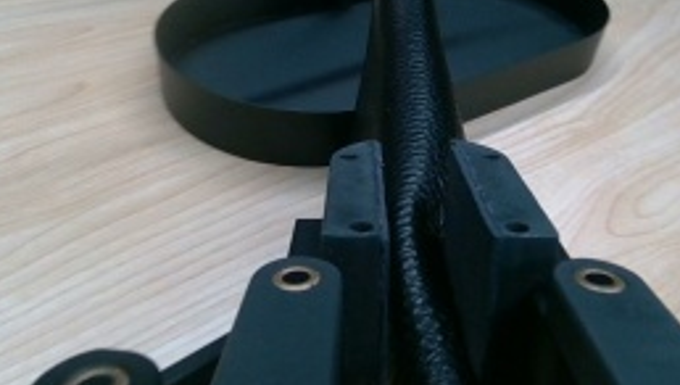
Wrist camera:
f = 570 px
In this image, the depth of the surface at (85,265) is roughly 0.211 metres.
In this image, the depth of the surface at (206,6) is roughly 0.333 metres.
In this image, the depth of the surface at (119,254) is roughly 0.216 metres.
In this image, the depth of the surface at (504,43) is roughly 0.372 metres.
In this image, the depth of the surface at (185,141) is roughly 0.269 metres.
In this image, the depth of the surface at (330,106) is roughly 0.302 metres.
